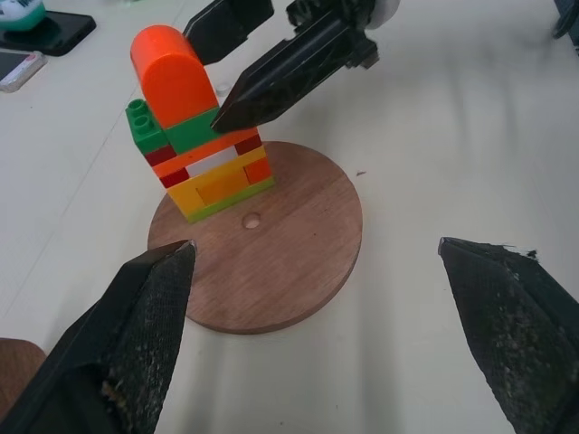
nearer item, the spot at column 335, row 17 vs the spot at column 279, row 181:
The spot at column 335, row 17
the spot at column 365, row 117 to the spot at column 77, row 171 straight line:
9.3 inches
farther from lens, the spot at column 243, row 88 or the spot at column 365, row 117:
The spot at column 365, row 117
